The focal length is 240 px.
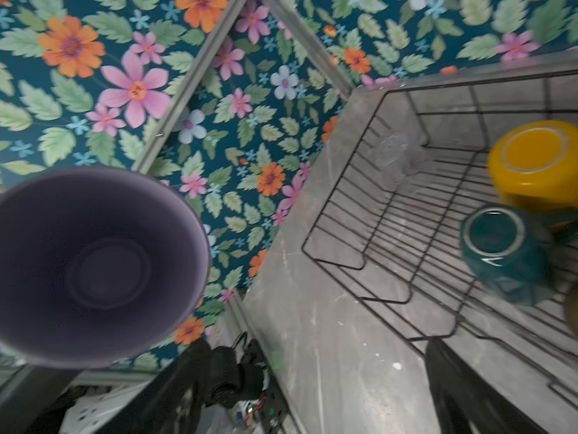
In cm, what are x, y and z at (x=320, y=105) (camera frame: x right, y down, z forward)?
(11.3, -35.3, 80.2)

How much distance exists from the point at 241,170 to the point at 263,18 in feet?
1.285

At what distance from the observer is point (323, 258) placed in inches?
22.55

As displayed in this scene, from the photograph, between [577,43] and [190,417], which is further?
[577,43]

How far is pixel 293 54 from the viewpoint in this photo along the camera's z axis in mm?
717

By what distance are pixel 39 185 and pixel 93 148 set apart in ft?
1.930

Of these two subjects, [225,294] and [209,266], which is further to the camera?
[225,294]

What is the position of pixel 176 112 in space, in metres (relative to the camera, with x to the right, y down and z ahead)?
(-0.264, -0.236, 0.608)

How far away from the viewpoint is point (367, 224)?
0.505 m

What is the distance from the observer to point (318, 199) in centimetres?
67.3

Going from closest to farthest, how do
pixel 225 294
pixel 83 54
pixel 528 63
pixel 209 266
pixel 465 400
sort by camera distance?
pixel 465 400 < pixel 209 266 < pixel 528 63 < pixel 83 54 < pixel 225 294

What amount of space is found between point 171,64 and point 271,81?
257mm

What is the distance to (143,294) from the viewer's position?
0.170 m

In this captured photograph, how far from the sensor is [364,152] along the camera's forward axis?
60.0cm

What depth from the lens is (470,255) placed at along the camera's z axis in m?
0.221

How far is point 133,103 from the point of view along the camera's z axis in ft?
1.961

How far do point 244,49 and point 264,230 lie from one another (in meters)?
0.502

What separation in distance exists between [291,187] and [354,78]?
15.22 inches

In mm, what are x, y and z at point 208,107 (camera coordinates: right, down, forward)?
(-208, -274, 667)

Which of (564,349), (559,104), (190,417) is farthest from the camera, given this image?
(559,104)

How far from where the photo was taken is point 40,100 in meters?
0.539

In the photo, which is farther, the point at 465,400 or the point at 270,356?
the point at 270,356

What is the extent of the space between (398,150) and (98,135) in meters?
0.643
